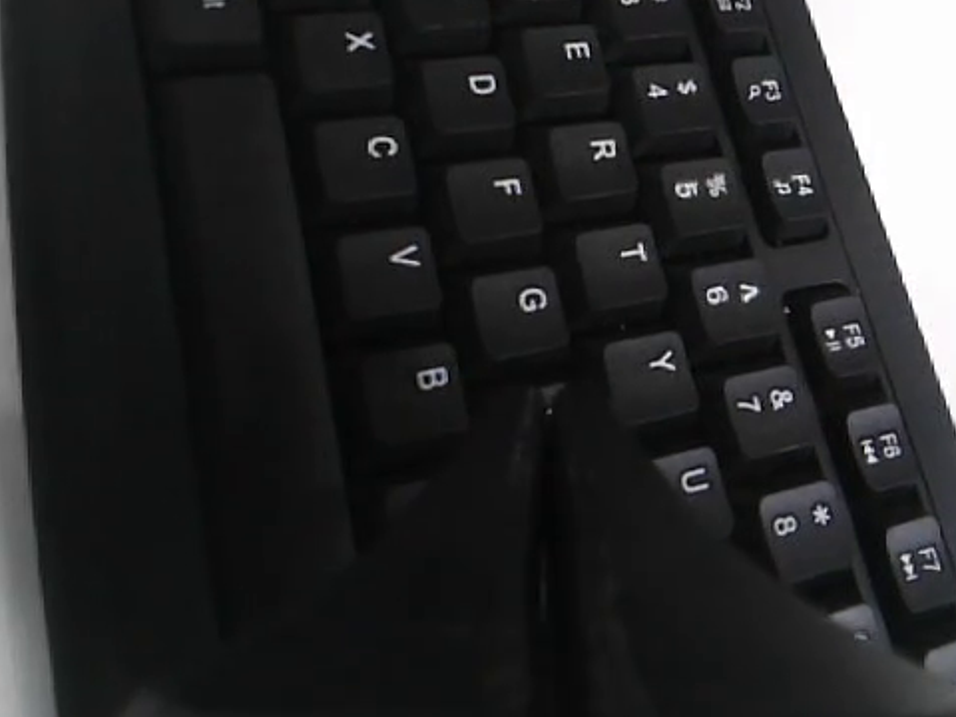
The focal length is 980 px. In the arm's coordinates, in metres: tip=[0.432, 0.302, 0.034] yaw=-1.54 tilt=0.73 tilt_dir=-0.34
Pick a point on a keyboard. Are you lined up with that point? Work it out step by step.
Keyboard: at (419, 102)
Spot straight below the gripper: (483, 513)
Gap right in the image ≈ -0.012 m
Gap up in the image ≈ 0.065 m
Image right, in the arm's axes = (cos(yaw), sin(yaw)) = (cos(-1.54), sin(-1.54)) = (0.031, -1.000)
Image up, in the arm's axes = (-sin(yaw), cos(yaw)) = (1.000, 0.031)
Move = gap right × image right + gap up × image up = -0.012 × (0.031, -1.000) + 0.065 × (1.000, 0.031) = (0.065, 0.014) m
Goal = tip + move = (0.432, 0.302) + (0.065, 0.014) = (0.497, 0.316) m
Length of the move = √(0.065² + 0.014²) = 0.066 m
Lined up (within 0.02 m)? 0.066 ≥ 0.02, so no
